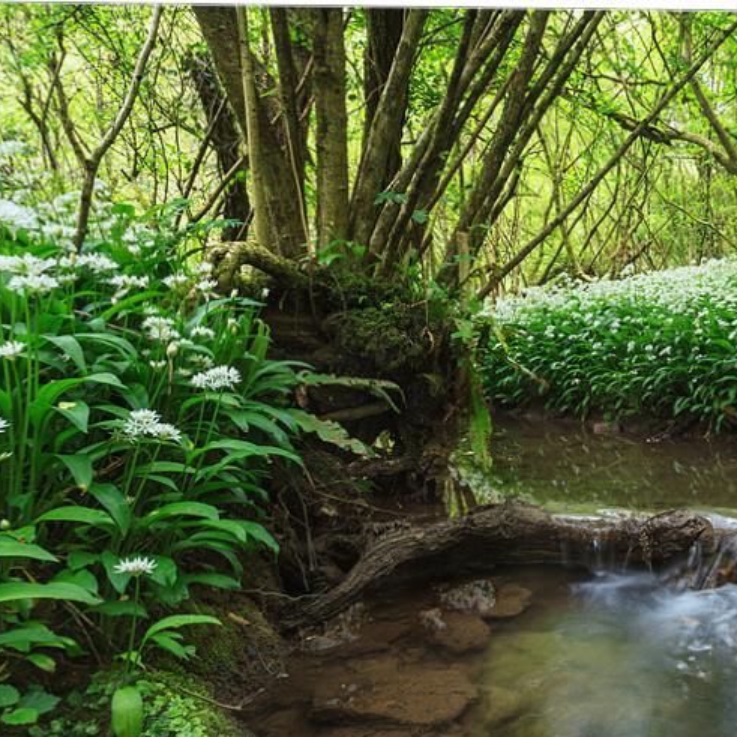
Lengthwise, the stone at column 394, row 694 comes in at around 0.25 metres.
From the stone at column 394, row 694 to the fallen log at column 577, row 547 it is 0.56 metres.
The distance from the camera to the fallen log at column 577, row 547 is 1.92 metres.
